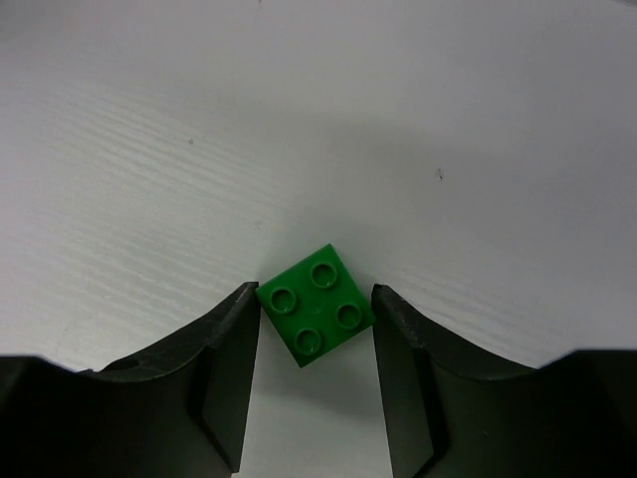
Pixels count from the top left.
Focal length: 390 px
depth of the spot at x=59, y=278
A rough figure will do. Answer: 15 cm
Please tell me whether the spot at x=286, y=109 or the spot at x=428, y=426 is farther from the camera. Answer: the spot at x=286, y=109
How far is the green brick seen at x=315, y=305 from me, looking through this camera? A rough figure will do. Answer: 14 cm
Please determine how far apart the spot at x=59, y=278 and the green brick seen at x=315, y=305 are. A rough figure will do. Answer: 10 cm
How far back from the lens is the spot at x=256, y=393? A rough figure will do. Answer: 15 cm
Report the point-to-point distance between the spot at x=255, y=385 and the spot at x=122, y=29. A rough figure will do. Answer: 15 cm
